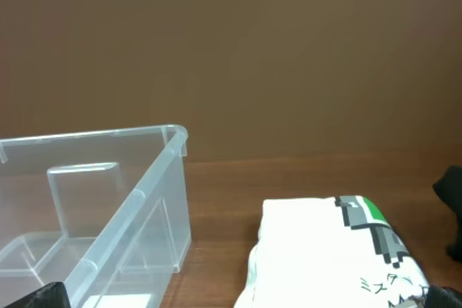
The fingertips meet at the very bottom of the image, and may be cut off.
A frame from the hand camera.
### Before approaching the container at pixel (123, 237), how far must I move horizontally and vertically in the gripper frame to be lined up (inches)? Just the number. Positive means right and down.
[-3.6, 3.1]

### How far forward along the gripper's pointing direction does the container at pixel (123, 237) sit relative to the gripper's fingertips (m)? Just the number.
0.140

